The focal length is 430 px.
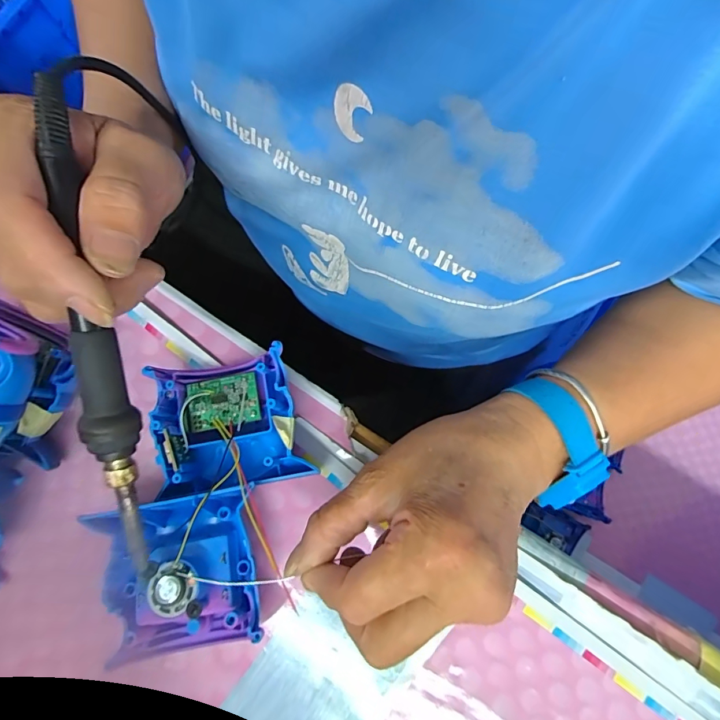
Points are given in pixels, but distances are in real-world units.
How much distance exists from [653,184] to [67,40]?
0.671 metres

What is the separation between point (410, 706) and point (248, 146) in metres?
0.327

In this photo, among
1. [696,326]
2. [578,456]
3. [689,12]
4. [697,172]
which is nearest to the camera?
[689,12]

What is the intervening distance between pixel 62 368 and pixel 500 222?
256 millimetres

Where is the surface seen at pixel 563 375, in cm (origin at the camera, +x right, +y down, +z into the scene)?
(11.5, 0.9, 24.4)

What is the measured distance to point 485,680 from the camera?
248 millimetres

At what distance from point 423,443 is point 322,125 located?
0.159 m

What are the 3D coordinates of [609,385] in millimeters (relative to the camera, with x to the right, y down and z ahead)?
(138, 14, 238)

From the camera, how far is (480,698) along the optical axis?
246 millimetres

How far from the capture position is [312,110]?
7.91 inches

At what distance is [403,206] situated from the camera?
20.1cm

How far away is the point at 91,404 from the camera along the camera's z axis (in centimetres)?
17.4

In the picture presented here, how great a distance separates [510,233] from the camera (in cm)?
18.3

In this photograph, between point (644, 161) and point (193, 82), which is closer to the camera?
point (644, 161)

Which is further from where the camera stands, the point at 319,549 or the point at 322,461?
the point at 322,461

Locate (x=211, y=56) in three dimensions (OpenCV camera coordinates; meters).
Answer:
(-0.071, -0.145, 0.207)

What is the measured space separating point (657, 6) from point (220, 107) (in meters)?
0.191

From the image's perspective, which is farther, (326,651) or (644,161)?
(326,651)

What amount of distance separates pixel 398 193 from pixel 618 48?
3.72 inches

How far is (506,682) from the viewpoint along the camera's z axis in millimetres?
248

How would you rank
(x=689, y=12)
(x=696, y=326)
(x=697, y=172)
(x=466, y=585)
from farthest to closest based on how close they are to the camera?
(x=696, y=326) > (x=466, y=585) > (x=697, y=172) > (x=689, y=12)

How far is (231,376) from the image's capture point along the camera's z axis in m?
0.267

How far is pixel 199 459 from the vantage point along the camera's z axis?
0.261 meters
